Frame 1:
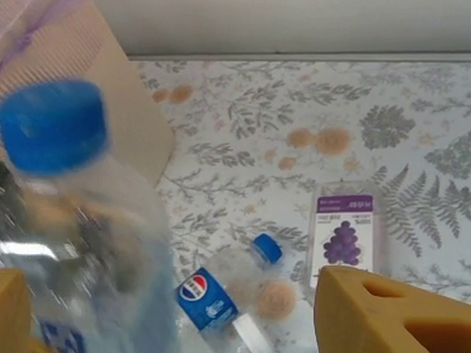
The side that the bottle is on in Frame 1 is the left.
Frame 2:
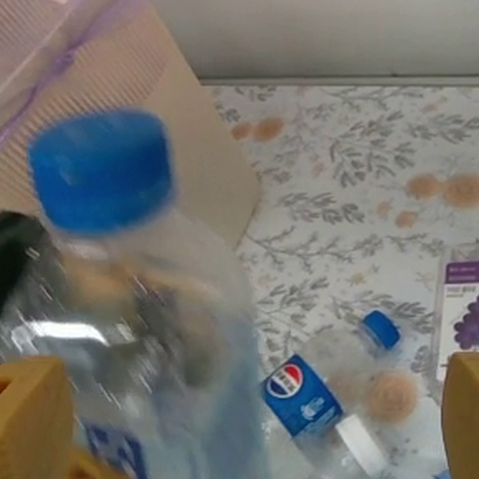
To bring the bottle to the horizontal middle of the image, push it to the right.
